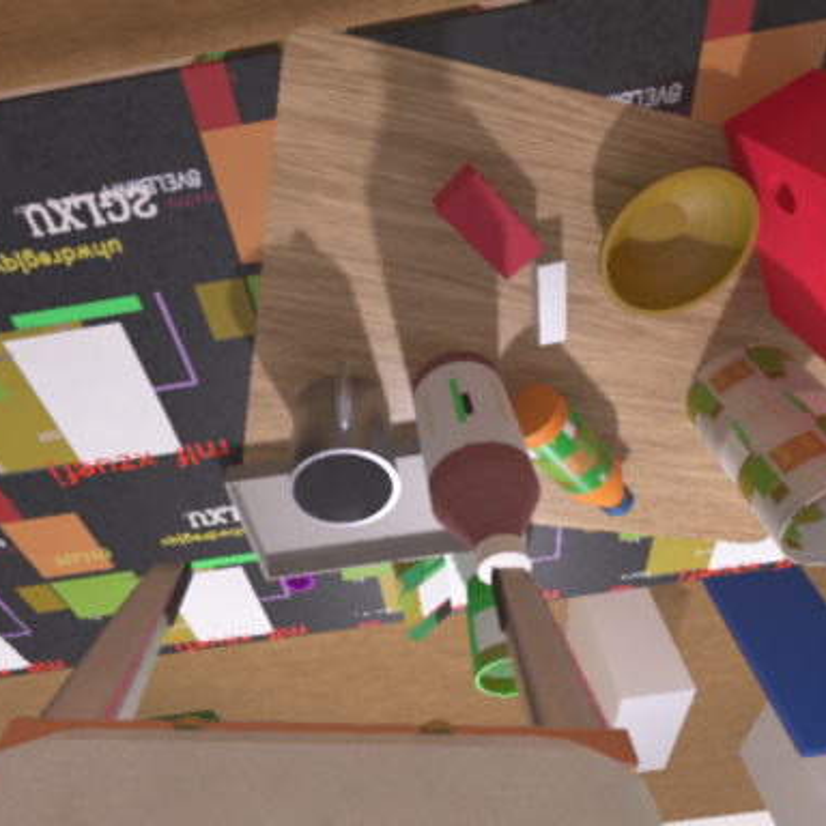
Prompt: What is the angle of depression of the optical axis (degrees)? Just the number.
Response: 50

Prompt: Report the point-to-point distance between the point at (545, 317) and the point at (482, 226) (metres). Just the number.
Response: 0.08

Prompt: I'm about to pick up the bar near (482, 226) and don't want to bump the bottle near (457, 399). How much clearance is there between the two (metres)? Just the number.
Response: 0.07

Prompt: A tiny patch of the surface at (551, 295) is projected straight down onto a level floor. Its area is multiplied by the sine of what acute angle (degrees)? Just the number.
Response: 89

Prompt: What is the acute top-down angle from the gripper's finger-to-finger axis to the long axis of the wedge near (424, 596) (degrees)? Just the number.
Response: 81

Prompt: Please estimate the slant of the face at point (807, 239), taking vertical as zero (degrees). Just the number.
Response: 0

